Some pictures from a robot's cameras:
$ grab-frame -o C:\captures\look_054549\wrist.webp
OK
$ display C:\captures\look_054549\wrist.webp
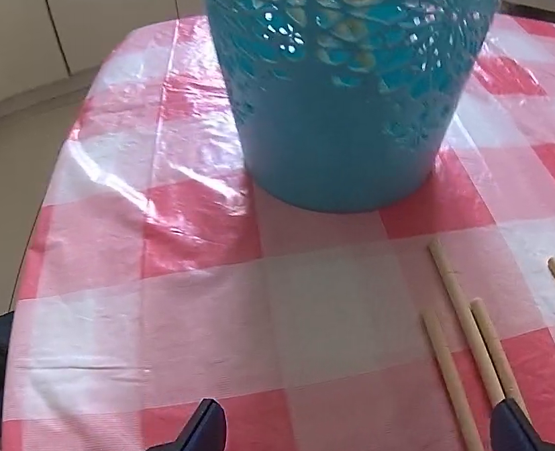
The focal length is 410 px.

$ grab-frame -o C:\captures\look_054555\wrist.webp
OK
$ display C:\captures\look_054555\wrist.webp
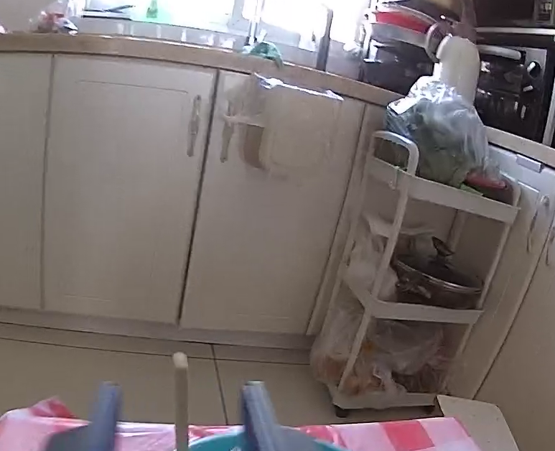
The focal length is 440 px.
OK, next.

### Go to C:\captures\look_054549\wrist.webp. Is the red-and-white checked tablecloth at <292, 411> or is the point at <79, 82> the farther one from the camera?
point at <79, 82>

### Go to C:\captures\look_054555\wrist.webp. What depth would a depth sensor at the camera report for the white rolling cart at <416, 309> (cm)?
98

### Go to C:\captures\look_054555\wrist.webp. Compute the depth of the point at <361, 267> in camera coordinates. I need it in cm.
100

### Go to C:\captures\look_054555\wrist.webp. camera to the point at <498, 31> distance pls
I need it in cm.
126

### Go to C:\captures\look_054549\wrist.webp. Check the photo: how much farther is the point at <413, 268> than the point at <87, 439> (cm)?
4

